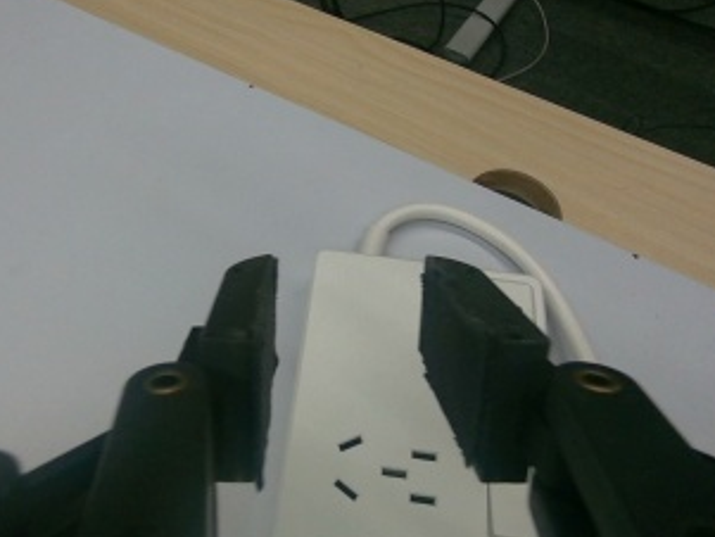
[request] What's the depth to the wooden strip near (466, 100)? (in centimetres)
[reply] 31.1 cm from the camera.
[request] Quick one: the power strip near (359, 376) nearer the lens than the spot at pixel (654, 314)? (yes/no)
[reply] Yes.
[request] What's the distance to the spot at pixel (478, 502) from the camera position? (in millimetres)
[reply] It's roughly 159 mm from the lens.
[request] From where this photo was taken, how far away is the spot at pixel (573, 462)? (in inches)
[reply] 2.5 in.
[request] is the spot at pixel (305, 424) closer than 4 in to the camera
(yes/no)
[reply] No.
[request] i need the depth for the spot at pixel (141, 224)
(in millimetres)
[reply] Its depth is about 221 mm.
